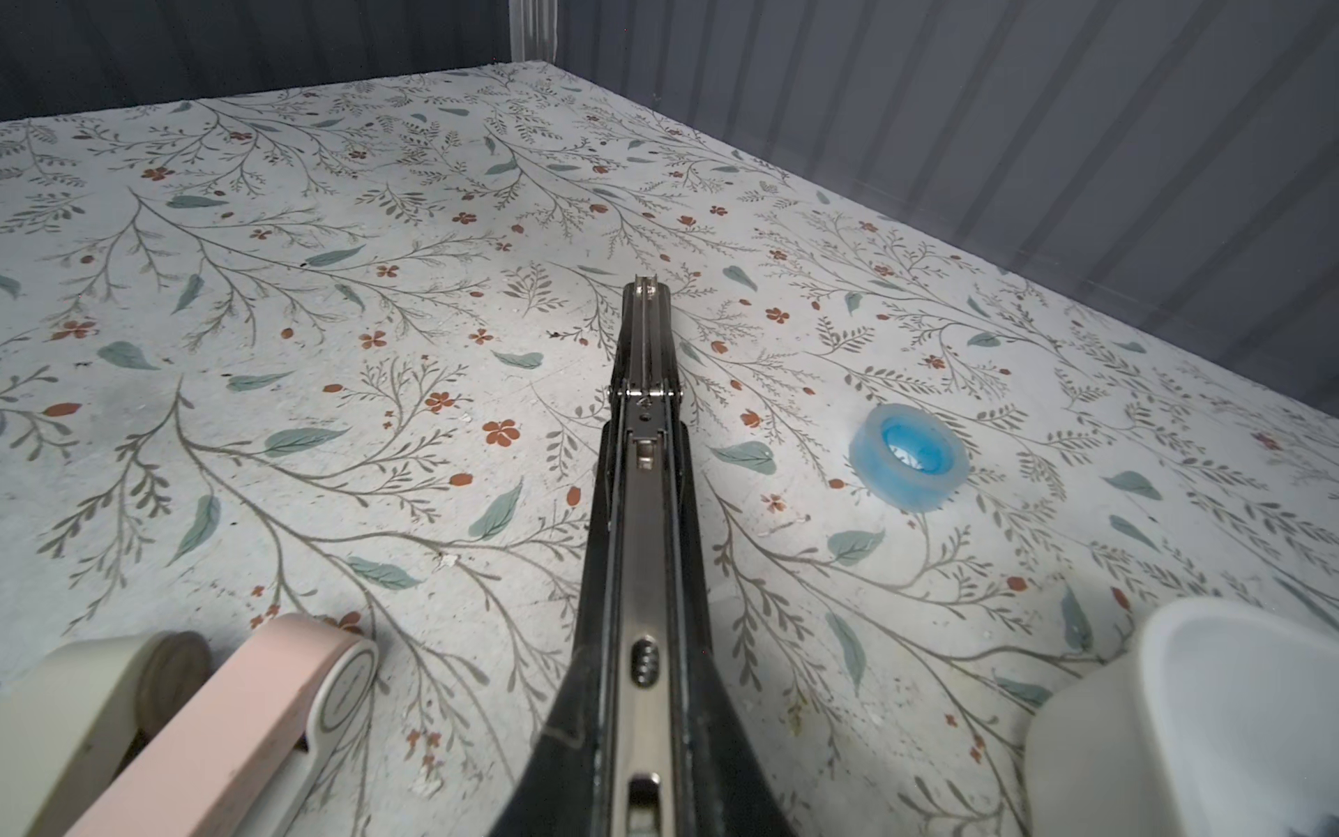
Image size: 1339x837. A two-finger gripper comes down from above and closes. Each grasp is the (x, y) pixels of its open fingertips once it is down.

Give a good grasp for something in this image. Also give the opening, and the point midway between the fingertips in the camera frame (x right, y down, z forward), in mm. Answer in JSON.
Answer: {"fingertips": [[842, 417], [968, 513]], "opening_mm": 72, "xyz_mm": [133, 27, 243]}

